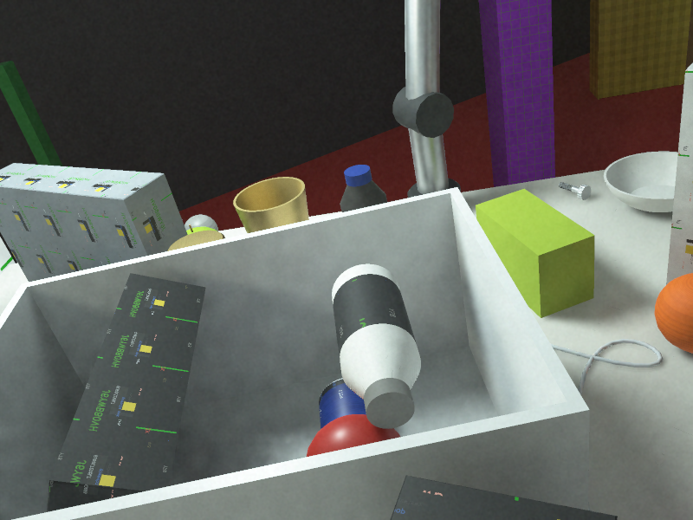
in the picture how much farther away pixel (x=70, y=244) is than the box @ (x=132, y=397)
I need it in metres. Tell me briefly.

From the viewpoint, pixel (x=70, y=244) is farther than the box @ (x=132, y=397) by approximately 0.31m.

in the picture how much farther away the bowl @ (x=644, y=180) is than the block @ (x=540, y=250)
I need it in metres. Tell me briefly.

From the viewpoint, the bowl @ (x=644, y=180) is farther than the block @ (x=540, y=250) by approximately 0.20m.

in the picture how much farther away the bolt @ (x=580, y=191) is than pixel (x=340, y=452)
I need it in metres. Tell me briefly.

From the viewpoint, the bolt @ (x=580, y=191) is farther than pixel (x=340, y=452) by approximately 0.48m.

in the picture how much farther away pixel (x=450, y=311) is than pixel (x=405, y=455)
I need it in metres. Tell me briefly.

From the viewpoint, pixel (x=450, y=311) is farther than pixel (x=405, y=455) by approximately 0.27m.

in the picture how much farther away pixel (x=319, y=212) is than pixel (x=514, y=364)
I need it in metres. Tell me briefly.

From the viewpoint, pixel (x=319, y=212) is farther than pixel (x=514, y=364) by approximately 2.51m.

